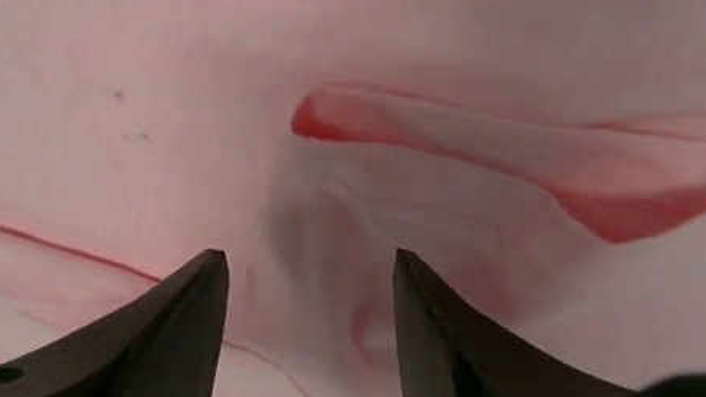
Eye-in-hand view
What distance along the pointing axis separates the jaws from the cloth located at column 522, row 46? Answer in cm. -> About 3 centimeters.
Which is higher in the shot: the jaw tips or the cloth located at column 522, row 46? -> The cloth located at column 522, row 46.
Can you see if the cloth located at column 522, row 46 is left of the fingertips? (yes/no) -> No.
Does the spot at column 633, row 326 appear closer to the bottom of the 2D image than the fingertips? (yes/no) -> Yes.
